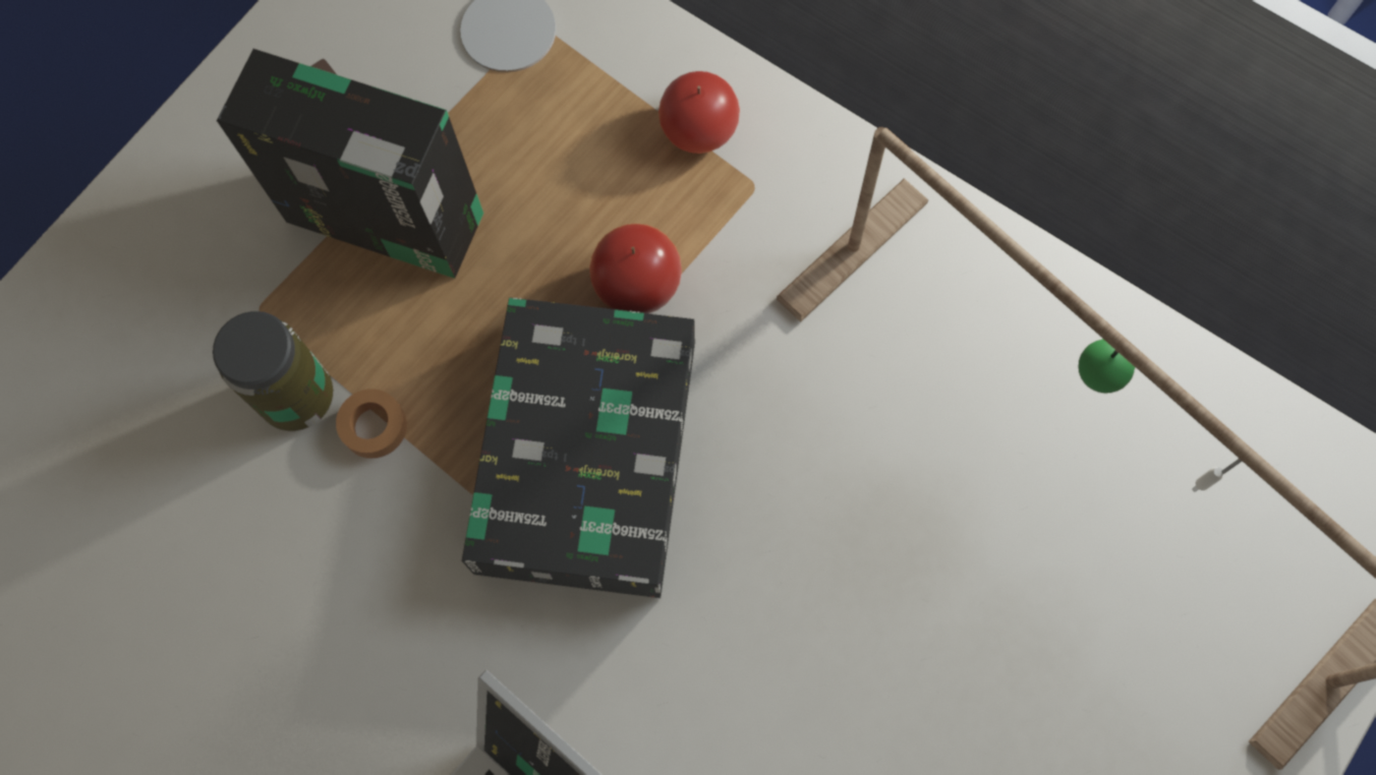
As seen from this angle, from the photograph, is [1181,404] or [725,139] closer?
[1181,404]

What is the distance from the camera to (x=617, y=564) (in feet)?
3.549

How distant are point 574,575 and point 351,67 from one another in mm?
536

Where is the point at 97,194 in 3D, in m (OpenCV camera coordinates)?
(-0.529, -0.173, 1.254)

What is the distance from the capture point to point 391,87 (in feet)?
4.209

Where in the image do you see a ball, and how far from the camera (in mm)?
(1104, 368), 990 mm

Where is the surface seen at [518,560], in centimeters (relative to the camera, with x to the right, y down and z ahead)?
(-13.1, 13.4, 108.4)

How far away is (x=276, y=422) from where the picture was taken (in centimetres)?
115.3

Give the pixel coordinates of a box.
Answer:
(581, 447)

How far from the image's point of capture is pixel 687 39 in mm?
1294

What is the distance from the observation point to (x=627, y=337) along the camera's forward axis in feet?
3.735

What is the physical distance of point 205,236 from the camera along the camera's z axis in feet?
4.067

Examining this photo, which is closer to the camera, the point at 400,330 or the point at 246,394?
the point at 246,394

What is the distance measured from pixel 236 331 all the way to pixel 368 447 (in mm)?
149

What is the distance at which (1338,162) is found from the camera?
1202mm

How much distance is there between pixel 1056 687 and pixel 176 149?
89.6cm

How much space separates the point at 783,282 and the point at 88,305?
0.607 m

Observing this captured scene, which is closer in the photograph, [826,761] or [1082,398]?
[826,761]

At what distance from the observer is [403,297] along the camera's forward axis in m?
1.219
